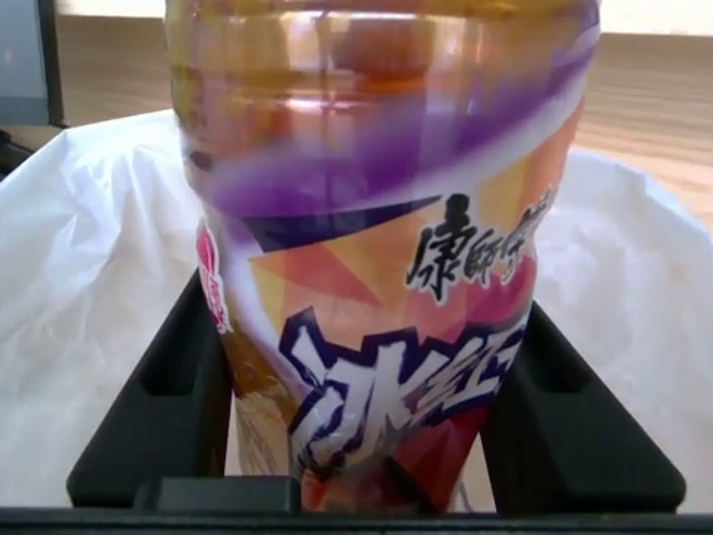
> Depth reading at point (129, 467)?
6.3 cm
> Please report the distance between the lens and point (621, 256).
13.7 cm
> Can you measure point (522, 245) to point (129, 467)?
6.3 cm
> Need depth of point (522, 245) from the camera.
7.4 cm
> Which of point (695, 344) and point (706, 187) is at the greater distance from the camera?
point (706, 187)
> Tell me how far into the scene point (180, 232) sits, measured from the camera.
15.1 cm
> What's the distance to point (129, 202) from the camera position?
13.9 cm
